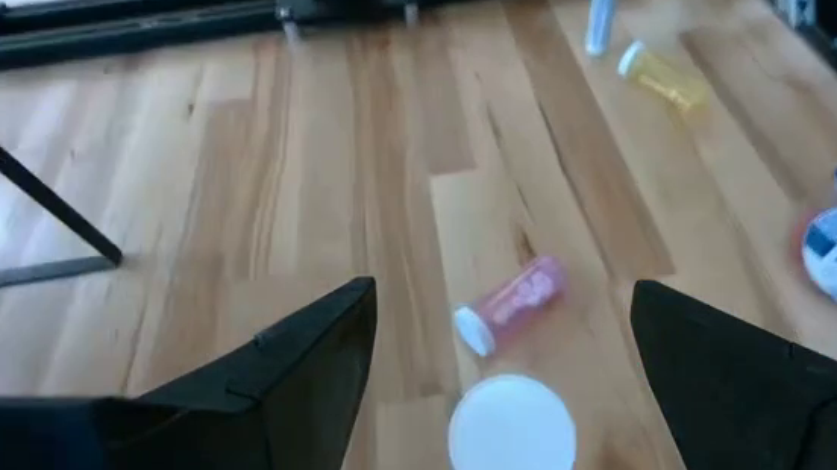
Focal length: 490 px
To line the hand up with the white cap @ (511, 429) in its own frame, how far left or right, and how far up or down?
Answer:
Right 0.5 cm, down 7.7 cm
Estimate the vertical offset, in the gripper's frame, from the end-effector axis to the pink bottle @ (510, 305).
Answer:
Down 7.8 cm
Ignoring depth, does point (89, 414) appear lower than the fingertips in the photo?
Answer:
Yes
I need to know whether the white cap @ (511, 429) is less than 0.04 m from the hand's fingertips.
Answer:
No
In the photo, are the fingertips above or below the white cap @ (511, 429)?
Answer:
Above
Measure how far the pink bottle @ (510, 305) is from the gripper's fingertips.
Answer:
15.6 cm
